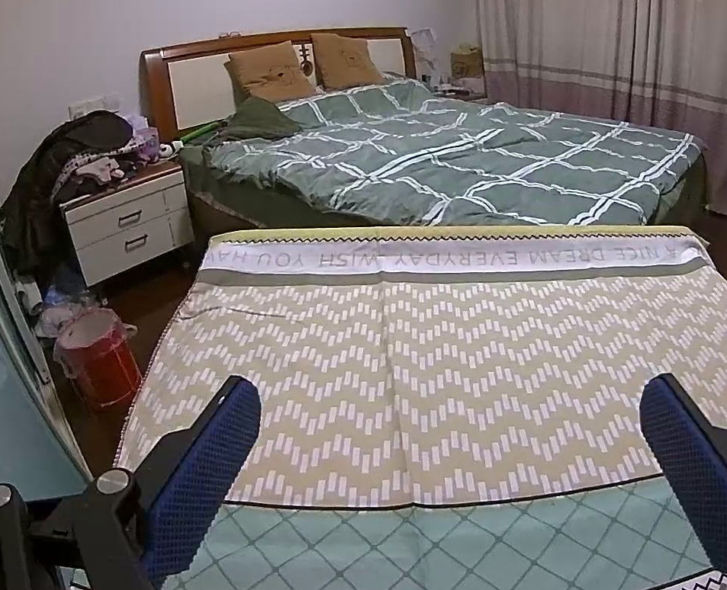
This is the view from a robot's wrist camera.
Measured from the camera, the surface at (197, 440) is 0.09 m away.
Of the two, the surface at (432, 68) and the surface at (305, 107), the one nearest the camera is the surface at (305, 107).
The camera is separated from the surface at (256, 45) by 2.32 m.
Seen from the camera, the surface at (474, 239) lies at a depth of 0.56 m.
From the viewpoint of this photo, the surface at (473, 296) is 0.49 m away.
